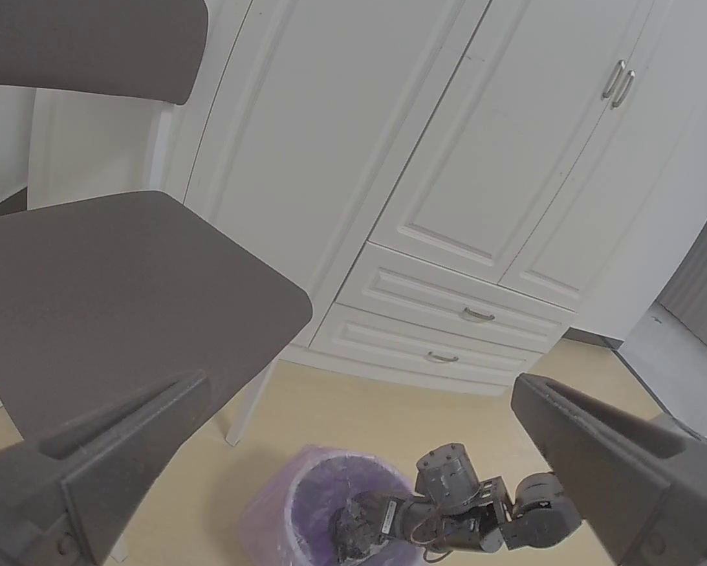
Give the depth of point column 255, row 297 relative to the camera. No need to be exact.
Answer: Roughly 445 mm
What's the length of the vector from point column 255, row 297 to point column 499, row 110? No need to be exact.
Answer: Roughly 597 mm
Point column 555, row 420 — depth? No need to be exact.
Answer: Roughly 76 mm
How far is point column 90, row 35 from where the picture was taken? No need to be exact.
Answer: Roughly 267 mm
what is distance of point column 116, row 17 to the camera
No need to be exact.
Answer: Roughly 279 mm
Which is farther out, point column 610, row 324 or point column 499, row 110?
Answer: Point column 610, row 324
